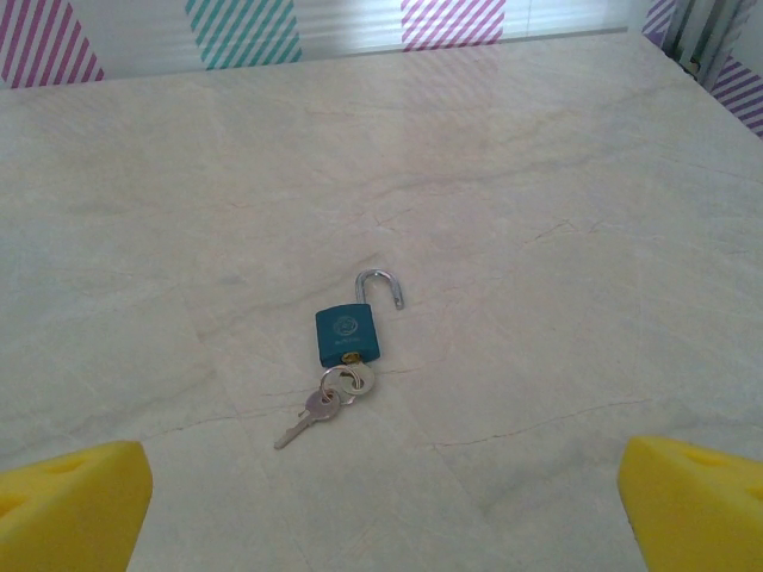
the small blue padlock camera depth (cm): 19.8
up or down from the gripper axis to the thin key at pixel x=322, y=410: down
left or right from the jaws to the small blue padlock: left
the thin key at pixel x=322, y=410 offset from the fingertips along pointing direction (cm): 7.5
